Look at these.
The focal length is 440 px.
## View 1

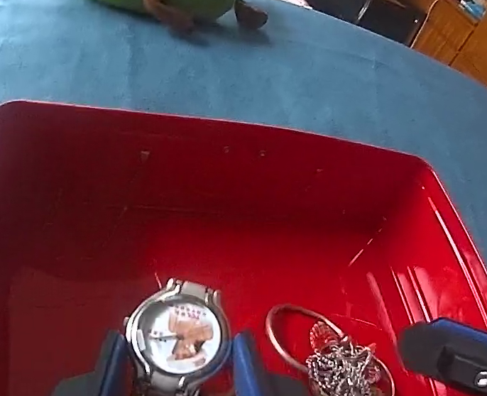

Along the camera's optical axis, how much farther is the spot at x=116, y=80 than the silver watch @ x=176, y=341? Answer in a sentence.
The distance from the camera to the spot at x=116, y=80 exceeds that to the silver watch @ x=176, y=341 by 7.4 in.
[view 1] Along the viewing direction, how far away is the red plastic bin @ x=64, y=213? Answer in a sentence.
The red plastic bin @ x=64, y=213 lies at roughly 8.3 in from the camera.
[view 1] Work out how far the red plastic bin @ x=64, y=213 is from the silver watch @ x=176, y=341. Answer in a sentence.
The distance from the red plastic bin @ x=64, y=213 to the silver watch @ x=176, y=341 is 4.9 in.
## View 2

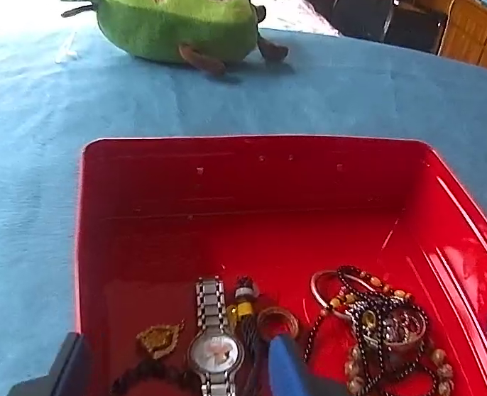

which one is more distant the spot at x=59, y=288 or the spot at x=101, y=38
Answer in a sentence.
Of the spot at x=59, y=288 and the spot at x=101, y=38, the more distant from the viewpoint is the spot at x=101, y=38.
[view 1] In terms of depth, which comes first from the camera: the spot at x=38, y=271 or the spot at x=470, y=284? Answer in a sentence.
Of the spot at x=470, y=284 and the spot at x=38, y=271, the one nearer the lens is the spot at x=38, y=271.
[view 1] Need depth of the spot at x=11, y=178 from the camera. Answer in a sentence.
From the look of it, the spot at x=11, y=178 is 6.8 in from the camera.
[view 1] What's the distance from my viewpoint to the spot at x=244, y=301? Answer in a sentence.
Along the camera's viewing axis, the spot at x=244, y=301 is 8.9 in out.
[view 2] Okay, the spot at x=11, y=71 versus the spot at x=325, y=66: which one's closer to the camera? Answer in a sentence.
Of the spot at x=11, y=71 and the spot at x=325, y=66, the lower depth value goes to the spot at x=11, y=71.
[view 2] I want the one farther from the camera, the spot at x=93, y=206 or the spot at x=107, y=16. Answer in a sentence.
Comparing the spot at x=93, y=206 with the spot at x=107, y=16, the object at greater depth is the spot at x=107, y=16.
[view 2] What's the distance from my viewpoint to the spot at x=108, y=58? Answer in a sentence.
Relative to the camera, the spot at x=108, y=58 sits at a depth of 18.6 in.
